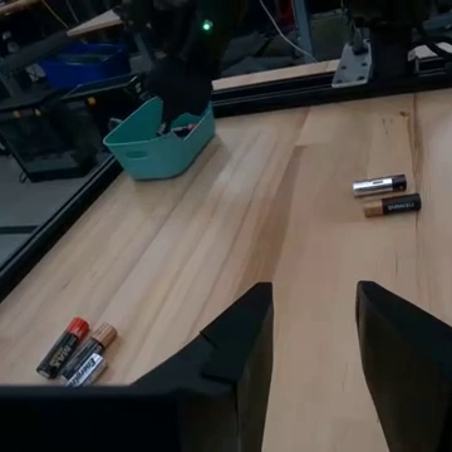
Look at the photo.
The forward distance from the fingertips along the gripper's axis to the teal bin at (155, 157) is 0.393 m.
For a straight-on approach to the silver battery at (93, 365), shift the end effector 0.141 m left and 0.136 m down.
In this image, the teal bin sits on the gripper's left.
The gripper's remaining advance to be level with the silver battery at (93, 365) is 0.143 m.
